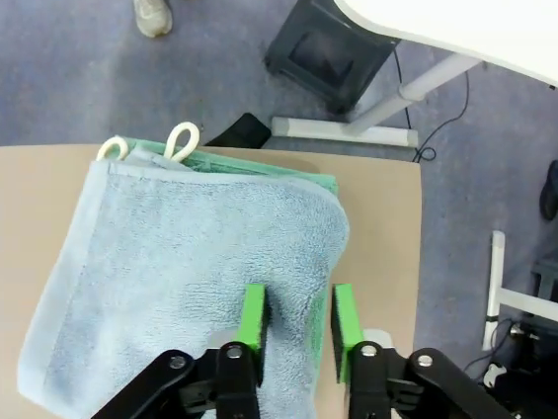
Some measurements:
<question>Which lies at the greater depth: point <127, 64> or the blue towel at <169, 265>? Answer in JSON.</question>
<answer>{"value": "point <127, 64>"}</answer>
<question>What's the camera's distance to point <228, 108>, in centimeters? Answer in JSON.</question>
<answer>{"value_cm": 112.1}</answer>
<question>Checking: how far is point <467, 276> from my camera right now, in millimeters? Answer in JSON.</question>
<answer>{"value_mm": 1247}</answer>
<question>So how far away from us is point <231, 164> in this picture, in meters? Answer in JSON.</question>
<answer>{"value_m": 0.245}</answer>
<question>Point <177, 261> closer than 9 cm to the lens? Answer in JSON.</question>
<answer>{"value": false}</answer>
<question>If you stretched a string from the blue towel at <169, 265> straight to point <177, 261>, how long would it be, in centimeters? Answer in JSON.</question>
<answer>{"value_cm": 0.6}</answer>
